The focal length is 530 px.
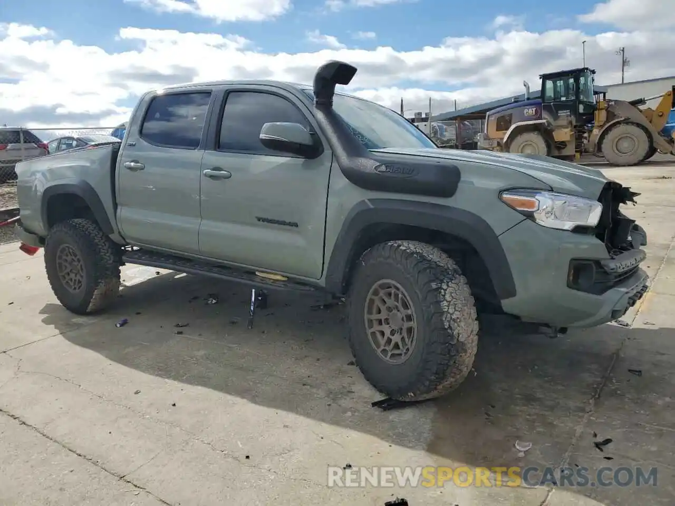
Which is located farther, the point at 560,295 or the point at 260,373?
the point at 260,373

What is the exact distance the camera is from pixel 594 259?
264 cm

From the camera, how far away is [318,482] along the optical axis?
7.89 feet

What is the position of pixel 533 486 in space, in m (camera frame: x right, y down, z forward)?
(0.86, 1.02, 2.32)

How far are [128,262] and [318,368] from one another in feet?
6.92

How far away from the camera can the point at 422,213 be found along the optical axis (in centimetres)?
290

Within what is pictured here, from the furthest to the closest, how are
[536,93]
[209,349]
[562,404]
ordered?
[536,93]
[209,349]
[562,404]

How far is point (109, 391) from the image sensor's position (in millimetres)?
3348

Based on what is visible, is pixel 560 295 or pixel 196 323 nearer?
pixel 560 295

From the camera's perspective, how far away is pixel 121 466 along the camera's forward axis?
2572 mm

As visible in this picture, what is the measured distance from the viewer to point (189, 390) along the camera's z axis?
3.33m

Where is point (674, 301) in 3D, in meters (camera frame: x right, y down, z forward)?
(2.94, 0.42, 4.62)

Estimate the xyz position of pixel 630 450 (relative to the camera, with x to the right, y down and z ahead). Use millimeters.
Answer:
(1398, 942, 2527)

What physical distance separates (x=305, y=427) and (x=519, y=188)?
5.50ft

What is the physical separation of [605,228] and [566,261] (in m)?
0.62

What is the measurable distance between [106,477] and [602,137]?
17664 mm

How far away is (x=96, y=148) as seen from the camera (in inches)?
184

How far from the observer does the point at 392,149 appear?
3.40 m

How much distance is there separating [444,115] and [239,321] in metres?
36.5

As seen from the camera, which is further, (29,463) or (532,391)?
(532,391)

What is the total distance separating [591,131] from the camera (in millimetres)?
17344

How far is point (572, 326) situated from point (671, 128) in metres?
18.4

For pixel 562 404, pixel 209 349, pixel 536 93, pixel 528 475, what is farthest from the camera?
pixel 536 93
